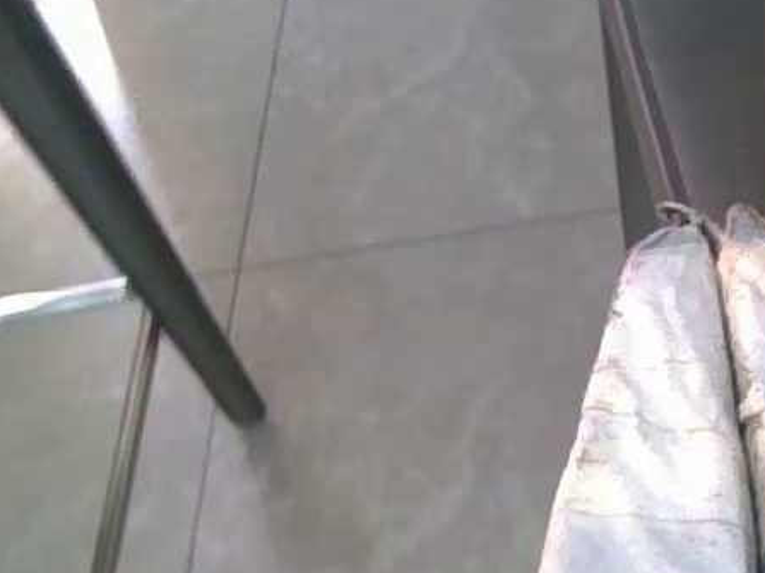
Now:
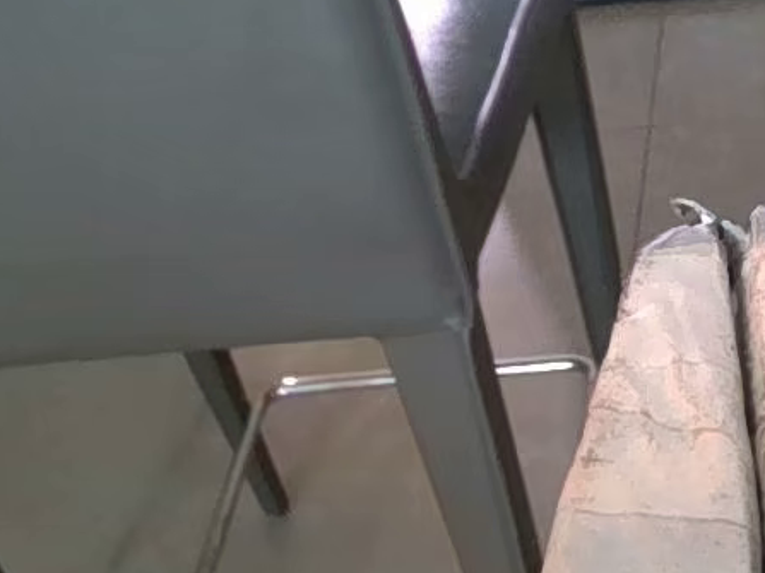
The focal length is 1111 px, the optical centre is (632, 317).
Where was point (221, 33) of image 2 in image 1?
out of view
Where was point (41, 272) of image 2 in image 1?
out of view
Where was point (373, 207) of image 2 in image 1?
out of view
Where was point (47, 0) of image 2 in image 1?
out of view
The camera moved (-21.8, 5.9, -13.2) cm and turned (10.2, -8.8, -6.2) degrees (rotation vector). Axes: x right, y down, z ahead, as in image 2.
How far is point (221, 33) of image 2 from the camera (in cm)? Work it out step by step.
In image 1: out of view, so can't triangulate
Depth ~ 40.6 cm
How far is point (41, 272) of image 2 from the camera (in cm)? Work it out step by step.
In image 1: out of view, so can't triangulate
Depth ~ 47.3 cm
